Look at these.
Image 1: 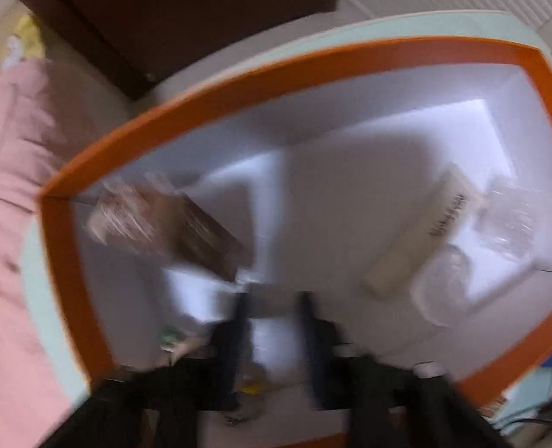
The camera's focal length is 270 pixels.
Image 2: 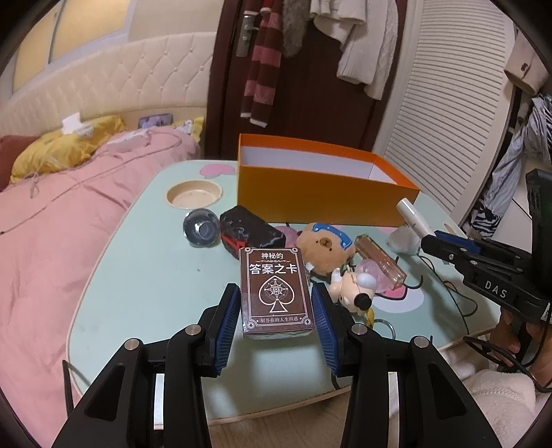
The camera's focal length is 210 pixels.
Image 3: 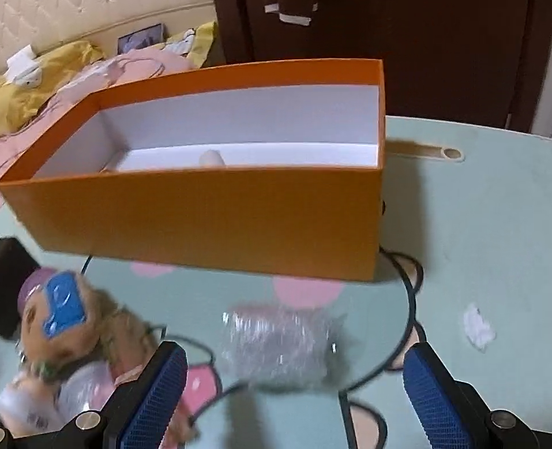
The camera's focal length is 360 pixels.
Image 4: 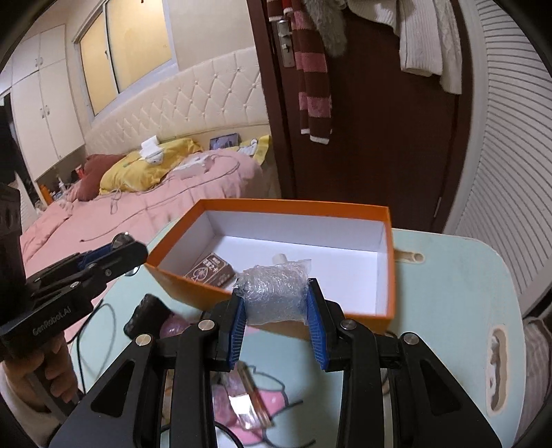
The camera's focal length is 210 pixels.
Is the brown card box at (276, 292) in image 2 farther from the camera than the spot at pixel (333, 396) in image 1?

yep

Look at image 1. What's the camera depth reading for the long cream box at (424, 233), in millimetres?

approx. 119mm

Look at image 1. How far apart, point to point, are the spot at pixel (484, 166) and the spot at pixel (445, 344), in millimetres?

approx. 108mm

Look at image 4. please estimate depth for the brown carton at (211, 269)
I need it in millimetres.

approx. 236mm

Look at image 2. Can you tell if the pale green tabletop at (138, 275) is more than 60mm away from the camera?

yep

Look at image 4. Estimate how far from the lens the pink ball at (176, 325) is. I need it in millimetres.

approx. 188mm

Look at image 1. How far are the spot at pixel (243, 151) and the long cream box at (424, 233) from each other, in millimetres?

approx. 98mm

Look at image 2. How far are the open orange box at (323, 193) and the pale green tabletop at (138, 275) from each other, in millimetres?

approx. 193mm

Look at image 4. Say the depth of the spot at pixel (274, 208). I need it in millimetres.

approx. 246mm

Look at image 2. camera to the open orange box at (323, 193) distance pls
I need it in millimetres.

approx. 211mm

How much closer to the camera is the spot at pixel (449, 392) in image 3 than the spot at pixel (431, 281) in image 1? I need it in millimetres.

44mm

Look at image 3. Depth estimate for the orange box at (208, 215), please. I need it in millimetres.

approx. 153mm

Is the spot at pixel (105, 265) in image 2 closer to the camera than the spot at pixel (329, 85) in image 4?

yep

